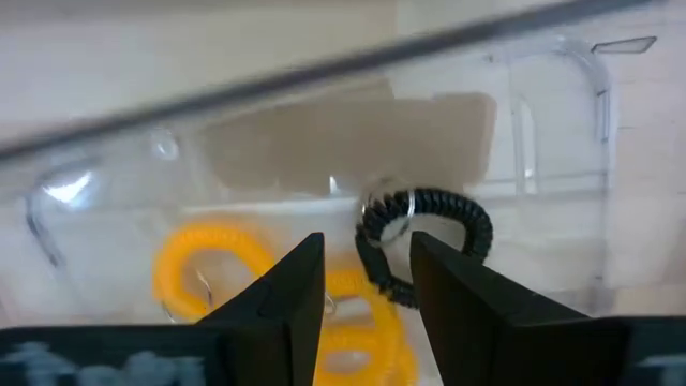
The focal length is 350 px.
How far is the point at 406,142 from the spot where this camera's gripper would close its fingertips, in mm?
47

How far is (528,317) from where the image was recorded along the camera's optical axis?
5.8cm

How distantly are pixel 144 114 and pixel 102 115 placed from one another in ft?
0.052

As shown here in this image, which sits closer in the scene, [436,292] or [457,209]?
[436,292]

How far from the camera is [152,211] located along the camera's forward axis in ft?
0.470

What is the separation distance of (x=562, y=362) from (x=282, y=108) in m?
0.112

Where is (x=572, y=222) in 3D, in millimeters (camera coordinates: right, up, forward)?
(98, -13, 146)

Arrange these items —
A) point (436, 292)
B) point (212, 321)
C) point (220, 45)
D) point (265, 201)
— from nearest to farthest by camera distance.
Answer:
point (212, 321)
point (436, 292)
point (220, 45)
point (265, 201)

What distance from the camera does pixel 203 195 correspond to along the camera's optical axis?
141 millimetres

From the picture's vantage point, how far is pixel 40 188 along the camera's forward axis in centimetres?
13.9

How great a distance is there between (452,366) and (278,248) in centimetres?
9.0

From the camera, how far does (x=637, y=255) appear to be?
0.495 feet

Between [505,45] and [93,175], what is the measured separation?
0.163 m

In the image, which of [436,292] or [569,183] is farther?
[569,183]

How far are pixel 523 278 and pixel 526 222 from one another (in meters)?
0.028

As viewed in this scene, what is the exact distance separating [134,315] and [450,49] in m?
0.177

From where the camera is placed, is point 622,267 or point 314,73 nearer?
point 314,73

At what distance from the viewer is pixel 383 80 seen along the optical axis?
126 mm

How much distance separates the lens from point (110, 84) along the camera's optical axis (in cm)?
12.6

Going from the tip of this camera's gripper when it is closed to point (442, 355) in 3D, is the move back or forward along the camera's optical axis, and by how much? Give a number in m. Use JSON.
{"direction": "back", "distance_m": 0.025}

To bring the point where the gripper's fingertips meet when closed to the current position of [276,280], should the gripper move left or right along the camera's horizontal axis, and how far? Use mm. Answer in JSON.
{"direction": "left", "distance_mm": 24}

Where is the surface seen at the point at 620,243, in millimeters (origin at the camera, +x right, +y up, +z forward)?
(121, -23, 149)

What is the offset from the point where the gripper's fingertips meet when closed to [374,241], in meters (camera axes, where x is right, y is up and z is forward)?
(0.003, -0.002, 0.031)

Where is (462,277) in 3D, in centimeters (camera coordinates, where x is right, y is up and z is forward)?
(2.6, -1.8, 7.4)

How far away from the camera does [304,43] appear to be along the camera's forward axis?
0.122 meters

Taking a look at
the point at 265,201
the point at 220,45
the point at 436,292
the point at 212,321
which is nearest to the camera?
the point at 212,321

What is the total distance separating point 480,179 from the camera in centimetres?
13.9
